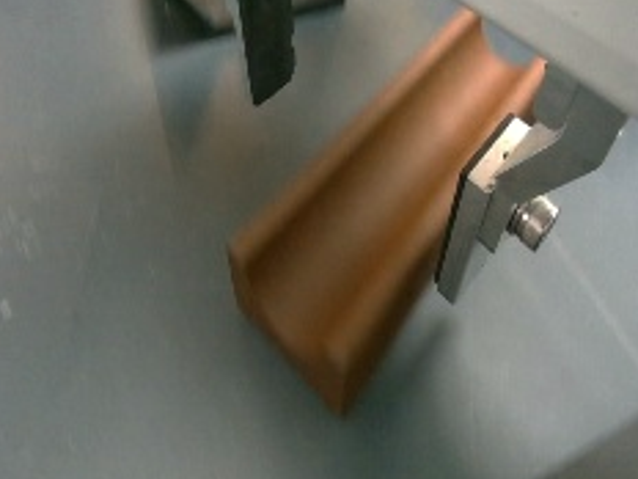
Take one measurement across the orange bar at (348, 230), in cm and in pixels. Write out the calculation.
Physical size ≈ 14.6 cm
Edge pixels: (279, 343), (477, 25)
Size in the image = √((477 - 279)² + (343 - 25)²) = 375 px
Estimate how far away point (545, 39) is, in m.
0.068
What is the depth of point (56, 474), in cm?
12.4
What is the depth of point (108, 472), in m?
0.125
